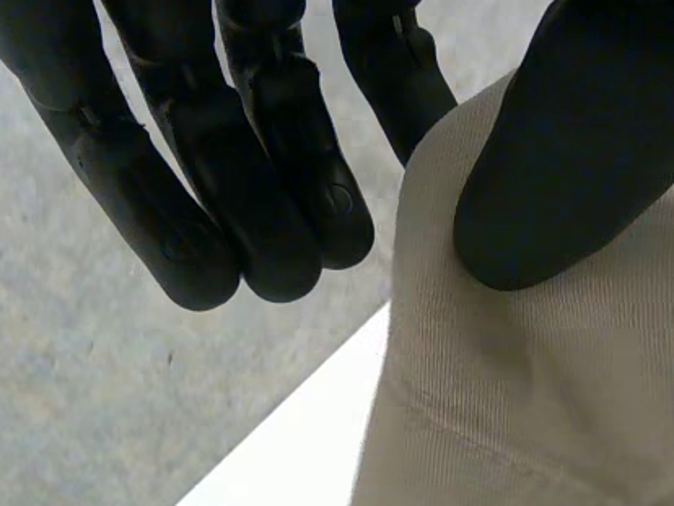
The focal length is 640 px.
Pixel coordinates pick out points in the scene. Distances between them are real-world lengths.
Euclidean distance point <124, 371> to point <175, 425>	2.5 inches.
distance camera to point <20, 430>	20.2 inches.
lens-to-point <10, 274> distance	19.9 inches.
point <10, 274> to point <513, 57> straight line	19.4 inches.
lens-to-point <184, 441> distance	21.6 inches.
estimated depth of point <124, 371>	21.0 inches.
point <131, 85> range from camera	20.8 inches.
